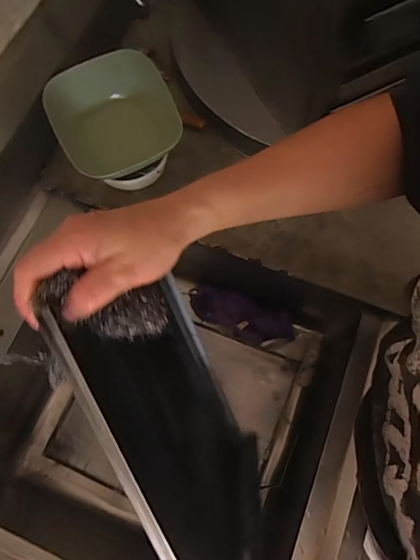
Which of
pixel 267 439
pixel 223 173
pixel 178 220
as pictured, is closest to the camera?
pixel 178 220

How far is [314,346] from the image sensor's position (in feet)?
2.299

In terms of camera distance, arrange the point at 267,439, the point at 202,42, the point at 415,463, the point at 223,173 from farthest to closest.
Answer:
the point at 267,439
the point at 202,42
the point at 223,173
the point at 415,463

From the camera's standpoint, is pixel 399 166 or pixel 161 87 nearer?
pixel 399 166

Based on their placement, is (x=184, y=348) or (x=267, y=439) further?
(x=267, y=439)

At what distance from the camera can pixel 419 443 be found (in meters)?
0.217

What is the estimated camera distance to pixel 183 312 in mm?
545

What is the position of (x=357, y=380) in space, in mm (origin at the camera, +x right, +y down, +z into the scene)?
(193, 131, 530)

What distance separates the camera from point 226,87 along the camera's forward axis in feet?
2.009

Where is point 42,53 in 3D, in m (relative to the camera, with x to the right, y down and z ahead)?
(-0.260, -0.352, 0.624)

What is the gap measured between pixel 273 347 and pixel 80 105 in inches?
18.64

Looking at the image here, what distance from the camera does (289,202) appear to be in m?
0.315

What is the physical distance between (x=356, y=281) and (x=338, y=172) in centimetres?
24.3

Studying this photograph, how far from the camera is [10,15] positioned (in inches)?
19.20

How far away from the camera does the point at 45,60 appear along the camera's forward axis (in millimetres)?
635

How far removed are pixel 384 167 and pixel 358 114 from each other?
47mm

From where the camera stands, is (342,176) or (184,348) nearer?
(342,176)

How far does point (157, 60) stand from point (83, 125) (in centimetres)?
23.0

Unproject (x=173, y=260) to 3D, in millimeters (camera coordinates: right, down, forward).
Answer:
(-25, -13, 272)

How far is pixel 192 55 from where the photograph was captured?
0.602 m

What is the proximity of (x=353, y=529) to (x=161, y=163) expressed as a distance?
0.477 m

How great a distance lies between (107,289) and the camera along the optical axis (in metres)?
0.251

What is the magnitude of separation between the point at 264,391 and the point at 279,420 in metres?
0.051
